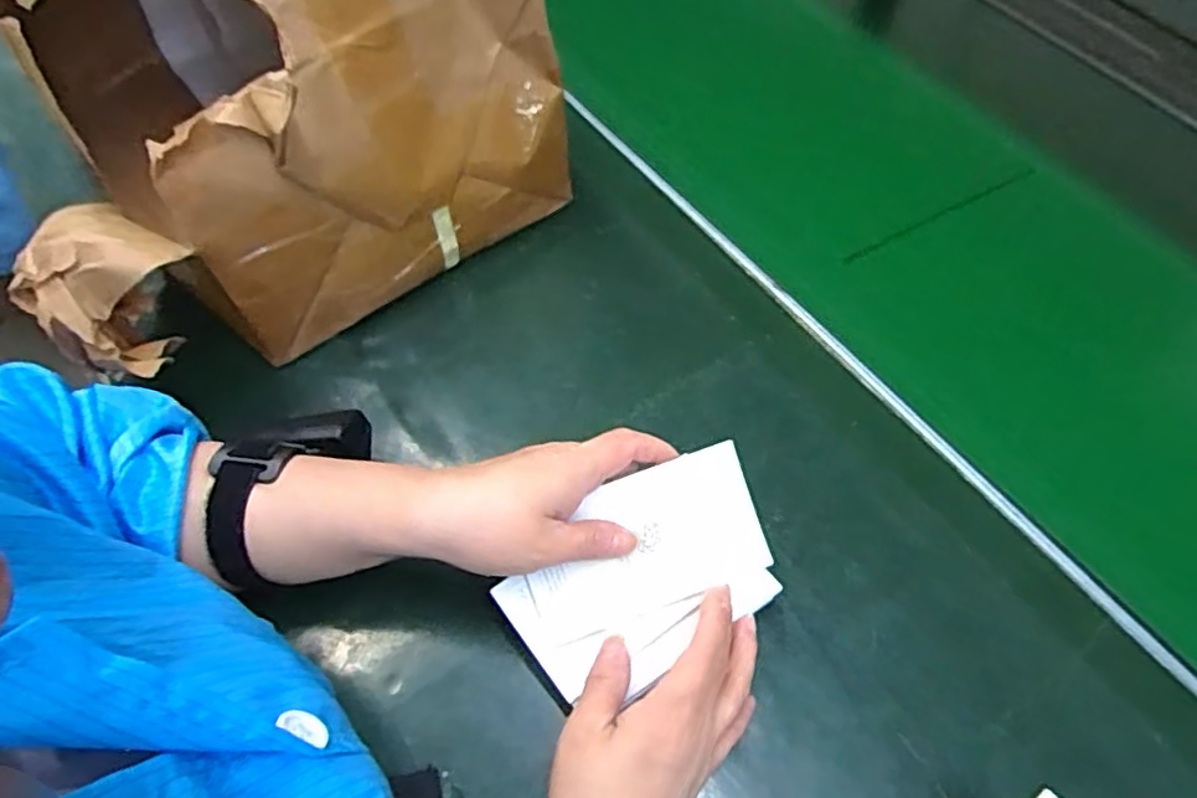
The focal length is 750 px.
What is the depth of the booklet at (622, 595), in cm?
37.2
